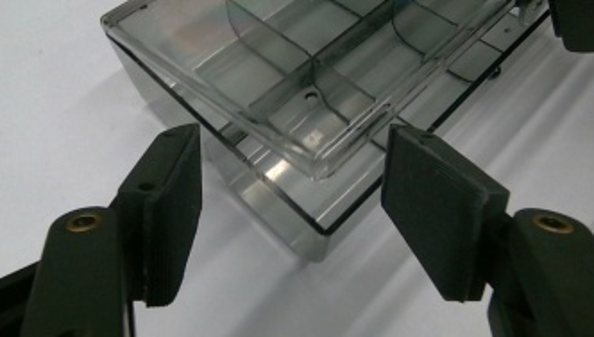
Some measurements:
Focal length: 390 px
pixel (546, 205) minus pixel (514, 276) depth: 9.8 cm
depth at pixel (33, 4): 22.6 cm
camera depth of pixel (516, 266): 6.8 cm
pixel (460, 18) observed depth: 21.7 cm
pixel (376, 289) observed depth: 15.0 cm
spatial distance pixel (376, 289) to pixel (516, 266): 8.8 cm
